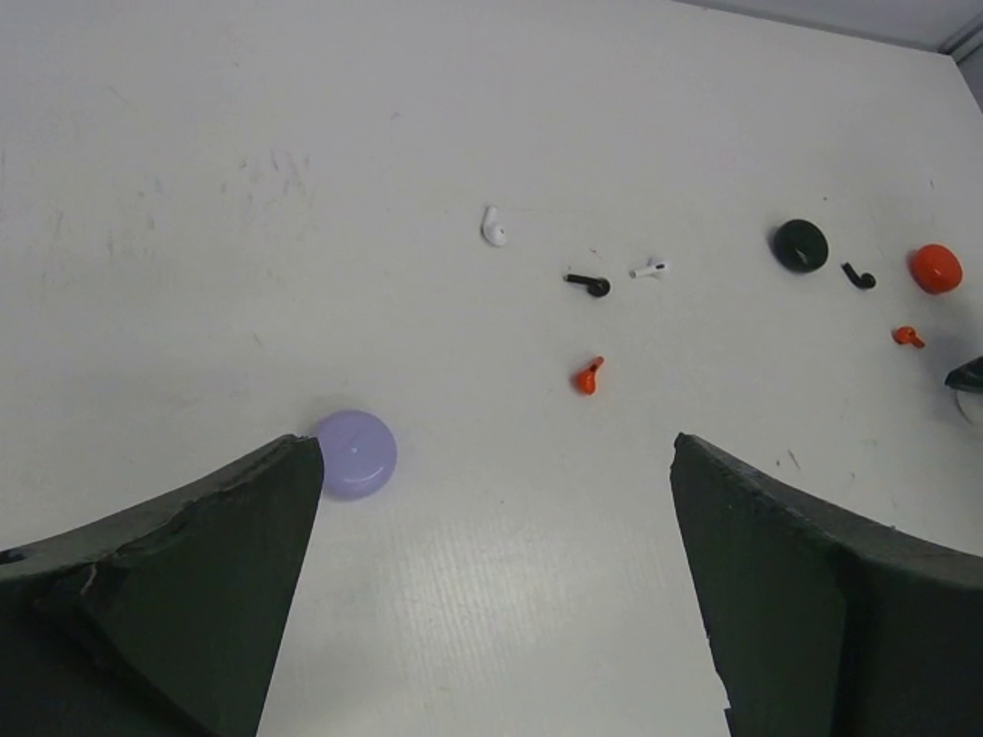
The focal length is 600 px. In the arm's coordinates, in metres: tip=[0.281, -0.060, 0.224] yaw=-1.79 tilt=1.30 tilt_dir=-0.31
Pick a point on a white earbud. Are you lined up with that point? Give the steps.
White earbud: at (493, 231)
Spot straight below the gripper: (372, 549)
Error right in the picture ~ 0.063 m
Error up in the picture ~ 0.217 m
Picture right, in the arm's axes = (cos(yaw), sin(yaw)) = (cos(-1.79), sin(-1.79)) = (-0.217, -0.976)
Picture up, in the arm's axes = (-sin(yaw), cos(yaw)) = (0.976, -0.217)
Move = error right * picture right + error up * picture up = 0.063 * (-0.217, -0.976) + 0.217 * (0.976, -0.217) = (0.198, -0.109) m
Target = tip + move = (0.281, -0.060) + (0.198, -0.109) = (0.479, -0.169) m
Length of the move = sqrt(0.198**2 + (-0.109)**2) = 0.226 m
Lined up (within 0.02 m)? 0.226 >= 0.02, so no
